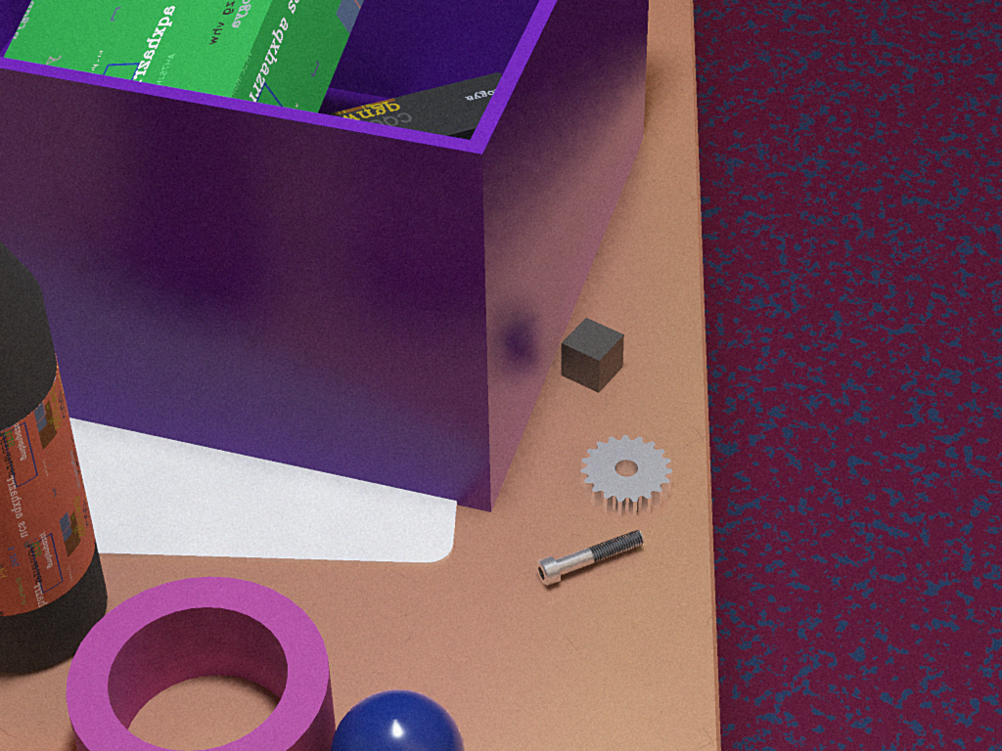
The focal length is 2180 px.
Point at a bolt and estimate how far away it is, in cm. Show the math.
Pixel: (586, 556)
Edge pixels: (538, 574), (643, 539)
Size in the image = √((643 − 538)² + (574 − 539)²) = 111 px
Actual size ≈ 5.4 cm
Depth = focal length × actual size ÷ size in the image = 2180 × 5.4 ÷ 111 = 106.1 cm
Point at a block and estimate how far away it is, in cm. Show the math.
Pixel: (592, 355)
Edge pixels: (579, 382), (605, 327)
Size in the image = √((605 − 579)² + (382 − 327)²) = 61 px
Actual size ≈ 3.1 cm
Depth = focal length × actual size ÷ size in the image = 2180 × 3.1 ÷ 61 = 110.8 cm
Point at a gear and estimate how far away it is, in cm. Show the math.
Pixel: (625, 489)
Edge pixels: (580, 475), (671, 475)
Size in the image = 671 − 580 = 91 px
Actual size ≈ 4.4 cm
Depth = focal length × actual size ÷ size in the image = 2180 × 4.4 ÷ 91 = 105.4 cm
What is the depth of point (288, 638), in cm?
93.6
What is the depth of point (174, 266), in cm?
99.7
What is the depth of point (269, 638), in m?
0.945
